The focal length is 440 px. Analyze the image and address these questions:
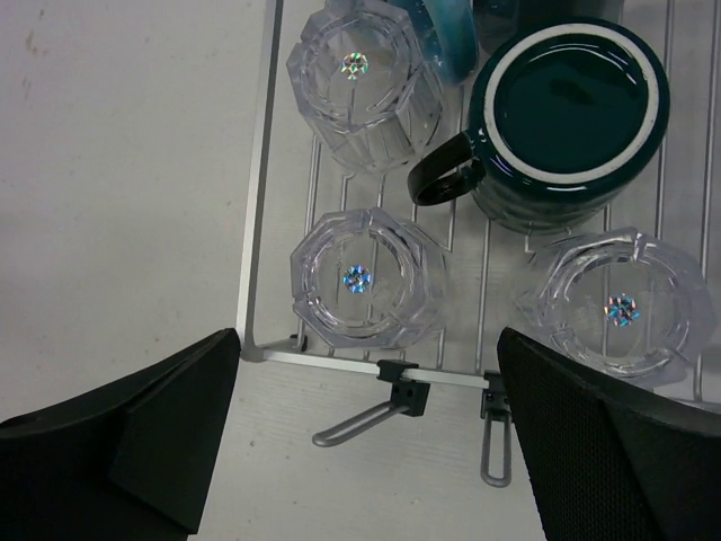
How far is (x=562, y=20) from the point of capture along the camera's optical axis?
0.190 meters

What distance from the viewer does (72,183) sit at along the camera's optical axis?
1.368 ft

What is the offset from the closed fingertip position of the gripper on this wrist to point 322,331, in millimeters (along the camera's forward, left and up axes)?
(57, 20, -7)

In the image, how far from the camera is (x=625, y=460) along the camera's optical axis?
0.074m

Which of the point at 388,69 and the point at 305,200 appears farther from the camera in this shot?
the point at 305,200

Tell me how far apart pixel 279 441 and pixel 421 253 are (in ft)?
0.743

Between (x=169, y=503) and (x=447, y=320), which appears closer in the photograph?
(x=169, y=503)

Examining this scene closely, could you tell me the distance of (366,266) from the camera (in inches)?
8.03

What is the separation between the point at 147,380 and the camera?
0.319ft

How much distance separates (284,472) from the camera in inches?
13.68

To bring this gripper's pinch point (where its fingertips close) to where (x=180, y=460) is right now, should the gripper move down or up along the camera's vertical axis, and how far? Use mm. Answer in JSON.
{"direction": "down", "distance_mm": 26}

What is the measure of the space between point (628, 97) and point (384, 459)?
0.897 ft

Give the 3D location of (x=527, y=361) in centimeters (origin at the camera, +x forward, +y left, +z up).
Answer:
(12.1, -4.3, -2.3)

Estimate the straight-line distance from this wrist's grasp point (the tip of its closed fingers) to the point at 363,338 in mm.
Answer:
56

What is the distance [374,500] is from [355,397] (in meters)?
0.078

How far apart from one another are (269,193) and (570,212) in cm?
23.9

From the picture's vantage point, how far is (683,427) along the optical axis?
0.066 m

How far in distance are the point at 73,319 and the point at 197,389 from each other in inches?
14.70

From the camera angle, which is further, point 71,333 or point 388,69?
point 71,333

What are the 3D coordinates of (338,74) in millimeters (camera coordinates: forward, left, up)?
(212, 15, 97)

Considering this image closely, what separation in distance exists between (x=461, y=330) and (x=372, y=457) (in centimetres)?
11.6

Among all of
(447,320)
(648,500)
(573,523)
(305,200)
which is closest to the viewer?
(648,500)

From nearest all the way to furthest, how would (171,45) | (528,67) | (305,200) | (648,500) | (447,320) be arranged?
1. (648,500)
2. (528,67)
3. (447,320)
4. (305,200)
5. (171,45)

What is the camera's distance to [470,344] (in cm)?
31.7

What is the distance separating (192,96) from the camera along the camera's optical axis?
15.31 inches

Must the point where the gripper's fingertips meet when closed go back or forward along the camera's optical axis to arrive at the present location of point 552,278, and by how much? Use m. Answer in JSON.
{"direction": "forward", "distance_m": 0.037}

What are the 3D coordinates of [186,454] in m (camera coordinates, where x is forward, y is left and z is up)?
(0.107, 0.045, -0.043)
